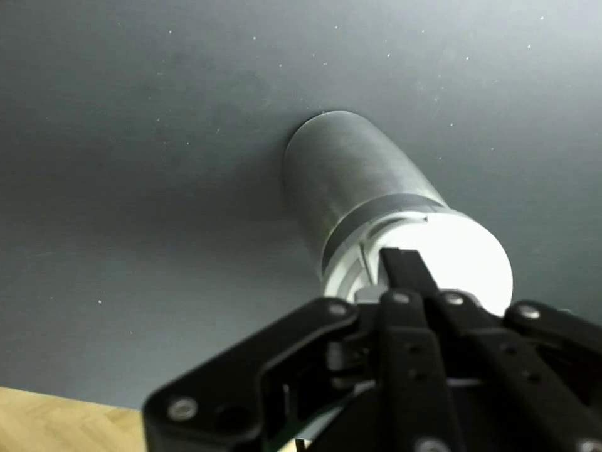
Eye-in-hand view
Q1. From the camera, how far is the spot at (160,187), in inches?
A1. 16.3 in.

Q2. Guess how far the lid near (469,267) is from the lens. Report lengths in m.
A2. 0.189 m.

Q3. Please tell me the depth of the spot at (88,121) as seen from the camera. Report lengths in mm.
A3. 386 mm.

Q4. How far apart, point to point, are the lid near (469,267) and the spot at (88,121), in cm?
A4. 33.1 cm.

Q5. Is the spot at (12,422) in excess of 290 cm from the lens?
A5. No.

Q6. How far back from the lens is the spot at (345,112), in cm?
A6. 39.4 cm.

